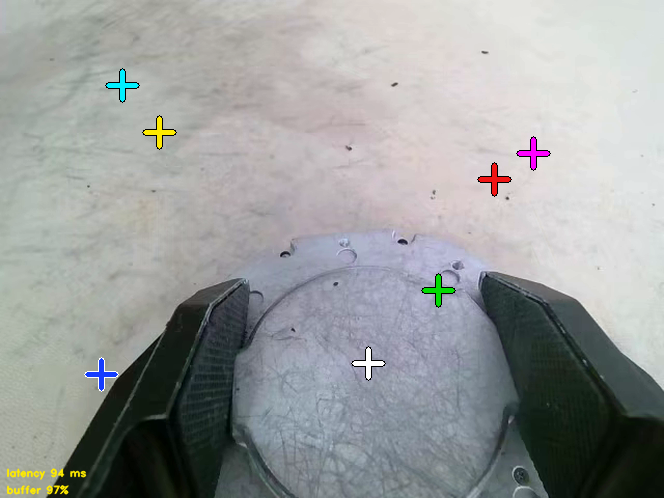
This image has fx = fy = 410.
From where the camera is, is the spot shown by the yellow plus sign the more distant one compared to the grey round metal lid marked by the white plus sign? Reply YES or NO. YES.
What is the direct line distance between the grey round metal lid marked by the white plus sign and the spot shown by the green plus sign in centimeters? 2.6 cm.
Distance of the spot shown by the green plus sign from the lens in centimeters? 10.0 cm.
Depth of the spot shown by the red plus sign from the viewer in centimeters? 14.3 cm.
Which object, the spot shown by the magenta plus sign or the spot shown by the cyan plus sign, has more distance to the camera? The spot shown by the cyan plus sign.
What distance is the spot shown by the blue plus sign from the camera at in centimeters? 10.2 cm.
